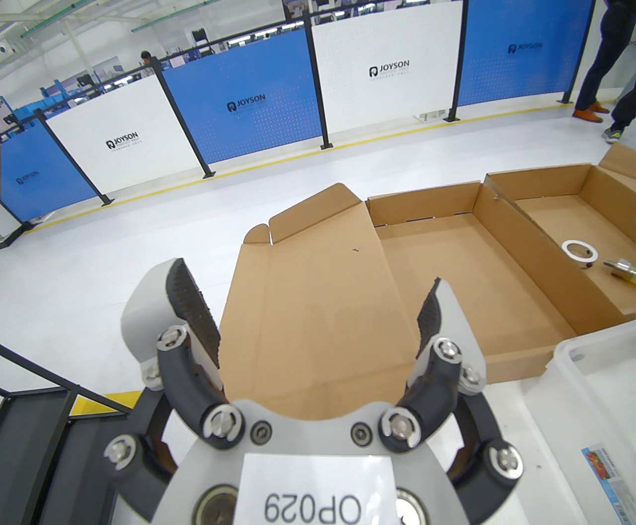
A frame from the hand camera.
> Which is farther out, the spot at pixel <124, 83> or the spot at pixel <483, 132>?
spot at pixel <124, 83>
> For the log: distance between the spot at pixel <483, 132> and the spot at pixel <239, 319>? (Unit: metres)
2.88
> Looking at this photo, is the spot at pixel <527, 286> or the spot at pixel <140, 255> farther from where the picture was taken?
spot at pixel <140, 255>
> What's the distance from my viewpoint to the spot at pixel <239, 319>? (Unit: metres)
0.36
> Report the depth value at the spot at pixel <496, 294>. (Unit: metres)
0.33
